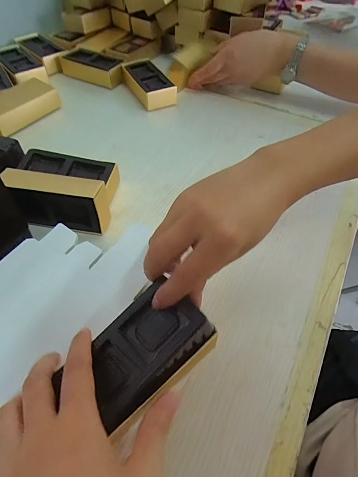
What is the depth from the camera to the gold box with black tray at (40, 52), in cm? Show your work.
Opposite edges: (22, 36), (59, 72)
Physical span across the line of sight ≈ 10.1 cm
Apparent span = √((59 − 22)² + (72 − 36)²) = 52 px
Focal length ≈ 300 px
Distance = focal length × physical span ÷ apparent span = 300 × 10.1 ÷ 52 = 58.3 cm
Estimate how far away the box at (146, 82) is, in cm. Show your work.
Opposite edges: (131, 62), (168, 106)
Physical span across the line of sight ≈ 10.1 cm
Apparent span = √((168 − 131)² + (106 − 62)²) = 57 px
Distance = focal length × physical span ÷ apparent span = 300 × 10.1 ÷ 57 = 53.2 cm
